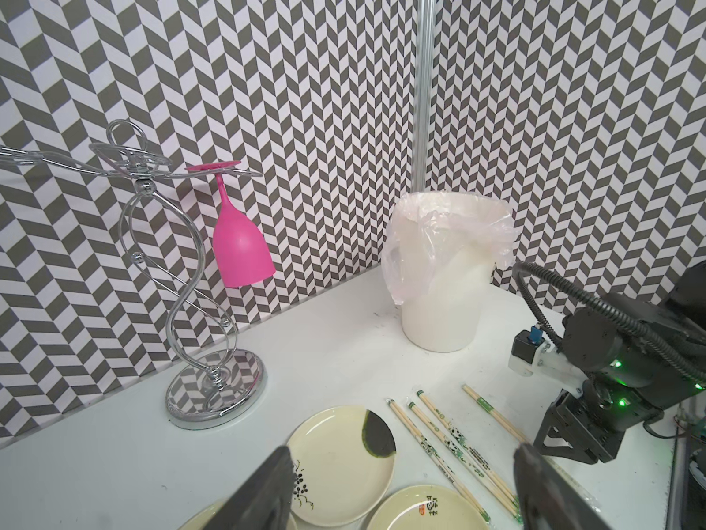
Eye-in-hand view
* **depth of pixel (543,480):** 2.6in
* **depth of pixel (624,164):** 20.1in
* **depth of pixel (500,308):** 25.3in
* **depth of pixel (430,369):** 20.1in
